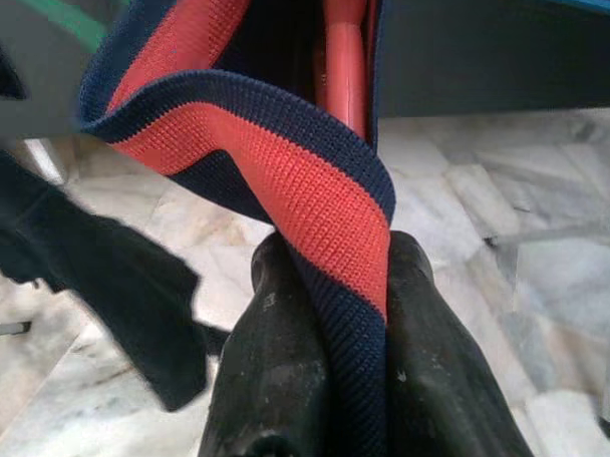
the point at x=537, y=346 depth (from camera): 82.0 cm
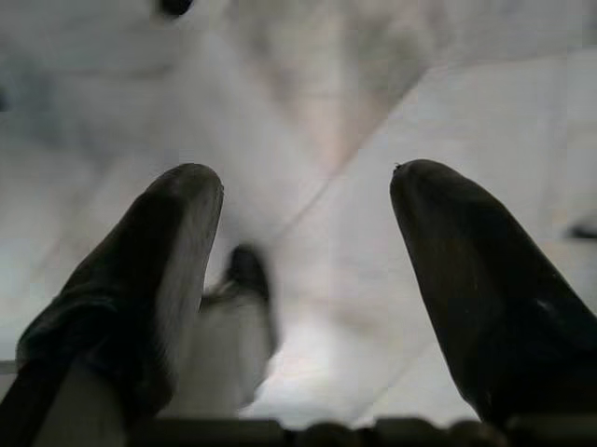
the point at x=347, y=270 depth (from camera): 64.7 cm
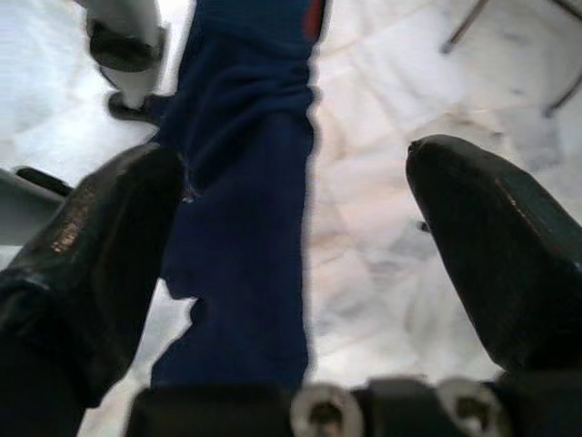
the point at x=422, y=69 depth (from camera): 100.0 cm
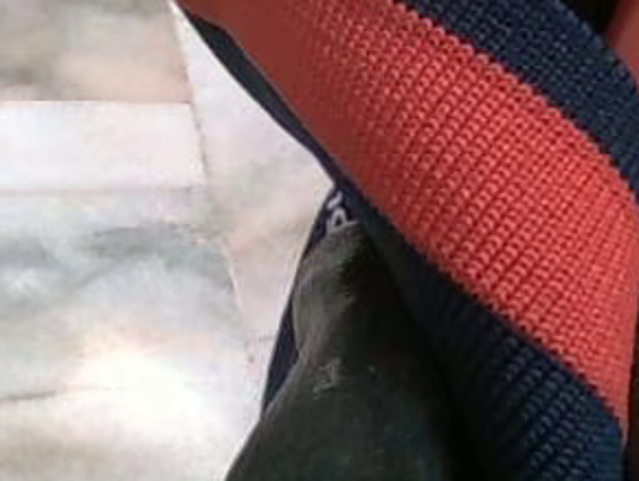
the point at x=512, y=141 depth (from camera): 5.6 cm
